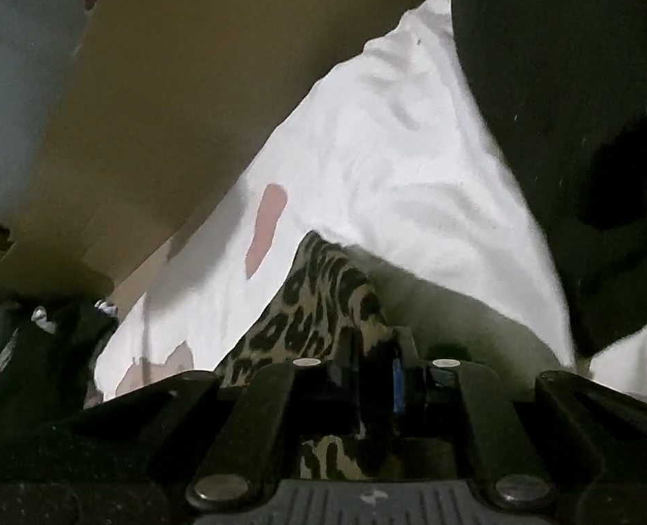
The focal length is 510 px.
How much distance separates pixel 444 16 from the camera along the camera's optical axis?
274mm

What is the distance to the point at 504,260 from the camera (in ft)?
0.60

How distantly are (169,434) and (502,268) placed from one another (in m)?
0.14

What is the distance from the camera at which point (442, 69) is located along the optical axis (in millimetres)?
256

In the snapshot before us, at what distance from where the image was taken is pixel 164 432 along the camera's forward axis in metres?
0.07

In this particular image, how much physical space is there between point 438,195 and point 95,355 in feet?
1.84

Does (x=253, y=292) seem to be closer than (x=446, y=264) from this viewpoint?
No

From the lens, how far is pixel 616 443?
0.204ft

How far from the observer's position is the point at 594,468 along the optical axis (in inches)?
2.37

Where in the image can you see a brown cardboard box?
(217, 48)

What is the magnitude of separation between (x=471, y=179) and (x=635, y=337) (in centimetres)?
10.4

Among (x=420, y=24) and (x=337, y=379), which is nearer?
(x=337, y=379)

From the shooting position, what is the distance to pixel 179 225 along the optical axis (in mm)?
544

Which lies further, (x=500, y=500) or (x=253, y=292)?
(x=253, y=292)

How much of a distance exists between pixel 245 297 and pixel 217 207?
0.14 metres

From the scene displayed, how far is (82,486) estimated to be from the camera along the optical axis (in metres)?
0.06

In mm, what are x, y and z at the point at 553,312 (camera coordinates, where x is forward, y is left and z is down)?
(157, -74, 17)

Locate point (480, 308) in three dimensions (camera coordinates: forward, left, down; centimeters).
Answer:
(18.3, -5.7, 1.7)
